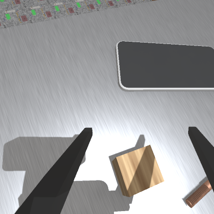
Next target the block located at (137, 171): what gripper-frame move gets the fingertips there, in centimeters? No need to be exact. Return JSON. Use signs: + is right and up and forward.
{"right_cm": 0, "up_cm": -6, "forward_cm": 3}
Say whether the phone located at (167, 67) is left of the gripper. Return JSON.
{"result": false}
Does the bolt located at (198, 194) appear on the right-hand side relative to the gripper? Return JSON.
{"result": true}
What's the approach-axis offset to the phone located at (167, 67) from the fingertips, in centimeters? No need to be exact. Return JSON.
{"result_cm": 15}
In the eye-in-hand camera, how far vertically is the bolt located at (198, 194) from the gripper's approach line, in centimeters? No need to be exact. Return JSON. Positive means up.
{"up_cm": -10}
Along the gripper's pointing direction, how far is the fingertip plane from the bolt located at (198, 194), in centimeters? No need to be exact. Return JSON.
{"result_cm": 4}
